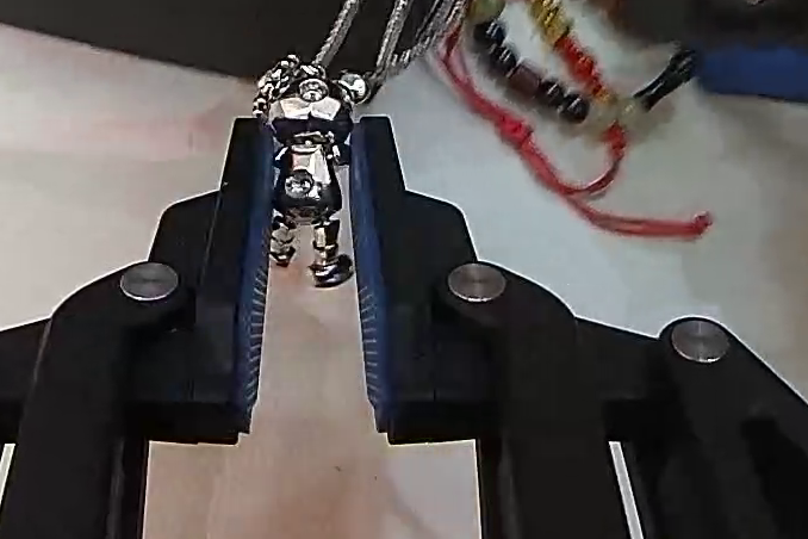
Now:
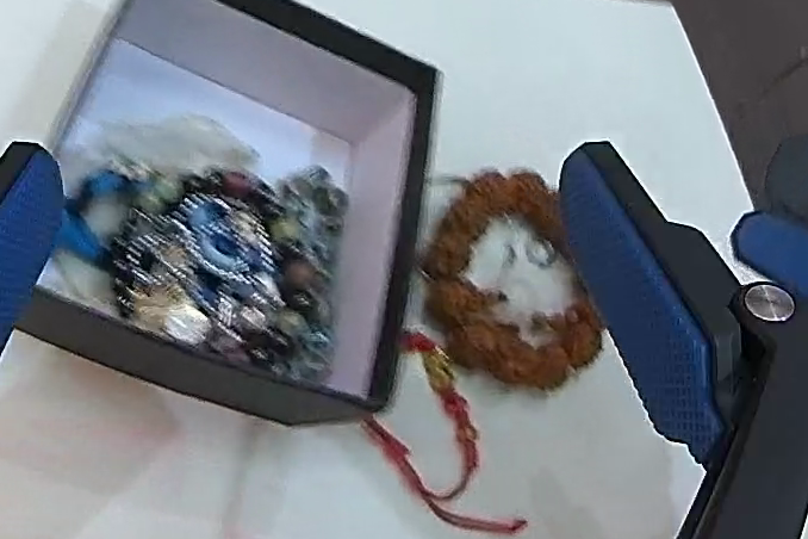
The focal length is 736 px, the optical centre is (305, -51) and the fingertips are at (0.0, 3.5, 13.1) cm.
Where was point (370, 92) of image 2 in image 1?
out of view
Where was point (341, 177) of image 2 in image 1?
out of view
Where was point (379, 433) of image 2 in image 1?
[487, 107]
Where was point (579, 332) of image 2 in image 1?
out of view
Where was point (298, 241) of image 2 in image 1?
out of view
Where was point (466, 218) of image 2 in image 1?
out of view
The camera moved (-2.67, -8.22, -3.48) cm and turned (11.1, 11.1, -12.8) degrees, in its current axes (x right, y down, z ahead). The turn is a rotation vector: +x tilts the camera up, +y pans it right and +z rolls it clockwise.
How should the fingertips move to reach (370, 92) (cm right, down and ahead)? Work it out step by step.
Same point in image 1: out of view, so can't triangulate
Estimated depth ≈ 24.8 cm
Right of the camera = (x - centre x) * depth / focal length = (370 - 305) * 24.8 / 736 = 2.2 cm
Down from the camera = (y - centre y) * depth / focal length = (92 - (-51)) * 24.8 / 736 = 4.8 cm
From the fingertips = (right, down, depth) - fingertips = (2.2, 4.8, 24.8) - (0.0, 3.5, 13.1) = (2.2, 1.3, 11.7) cm
Would closing now pinch that exact spot? no
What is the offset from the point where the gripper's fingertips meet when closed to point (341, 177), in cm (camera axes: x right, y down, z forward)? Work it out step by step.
Same point in image 1: out of view, so can't triangulate
Estimated depth ≈ 26.0 cm
Right of the camera ≈ 1.3 cm
Down from the camera ≈ 8.3 cm
From the fingertips = (right, down, depth) - fingertips = (1.3, 8.3, 26.0) - (0.0, 3.5, 13.1) = (1.3, 4.8, 12.9) cm
Would closing now pinch that exact spot? no
